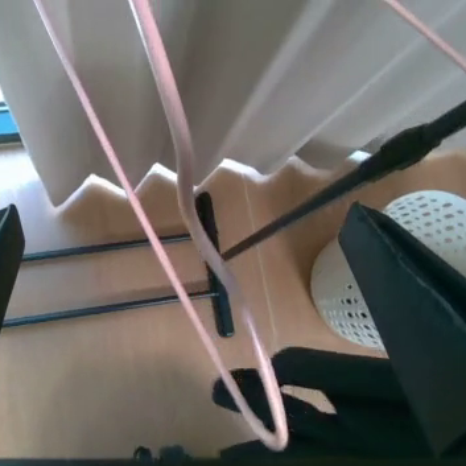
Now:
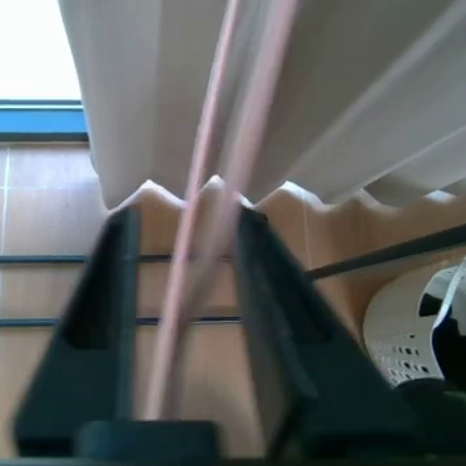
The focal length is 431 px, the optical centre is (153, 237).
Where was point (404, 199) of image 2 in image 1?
[333, 162]
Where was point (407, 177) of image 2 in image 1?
[329, 139]
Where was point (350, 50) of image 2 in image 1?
[248, 23]
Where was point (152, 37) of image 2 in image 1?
[63, 28]
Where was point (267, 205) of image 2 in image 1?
[209, 184]
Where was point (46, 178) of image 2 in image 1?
out of view
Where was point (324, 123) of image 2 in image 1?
[240, 95]
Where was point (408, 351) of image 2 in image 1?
[349, 301]
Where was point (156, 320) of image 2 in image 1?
[114, 306]
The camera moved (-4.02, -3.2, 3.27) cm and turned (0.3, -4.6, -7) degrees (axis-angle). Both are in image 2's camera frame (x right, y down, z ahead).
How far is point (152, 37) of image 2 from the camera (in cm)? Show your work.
In image 1: (63, 28)
Lens distortion: small
Corrected for the turn = (63, 28) rotated by (-0.3, 4.6, 7) degrees = (124, 26)
Disparity in x = 124 - 152 = -28 px
Pixels from centre = 124 - 153 = -29 px
Depth = (focal length * move right - pixels from centre * move ahead) / disparity = (431 * (-4.02) - (-29) * 3.27) / (-28) = (-1732.62 - (-94.83)) / (-28) = -1637.79 / (-28) = 58.5 cm
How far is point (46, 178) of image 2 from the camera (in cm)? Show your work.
In image 1: out of view, so can't triangulate
Depth by eye ≈ 118.1 cm
